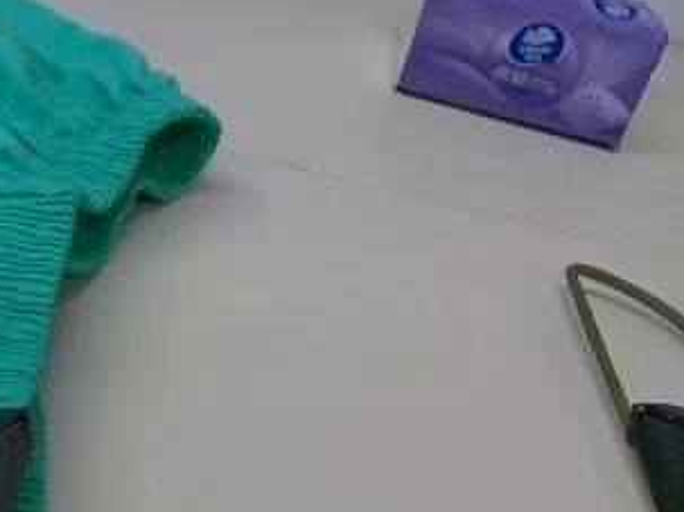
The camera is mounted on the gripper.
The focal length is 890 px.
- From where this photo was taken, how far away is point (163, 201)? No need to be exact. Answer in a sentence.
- It's about 298 mm away.
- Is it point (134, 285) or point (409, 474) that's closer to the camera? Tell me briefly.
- Point (409, 474), it seems.
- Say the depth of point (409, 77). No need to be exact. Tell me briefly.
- 493 mm.
